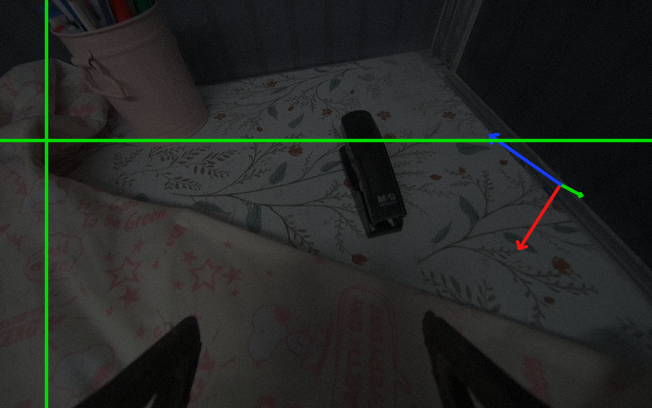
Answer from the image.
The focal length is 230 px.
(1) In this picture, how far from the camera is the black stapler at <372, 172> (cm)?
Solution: 18.5
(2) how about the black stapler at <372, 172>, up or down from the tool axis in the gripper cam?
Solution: up
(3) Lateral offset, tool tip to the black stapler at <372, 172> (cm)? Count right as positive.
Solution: 4.2
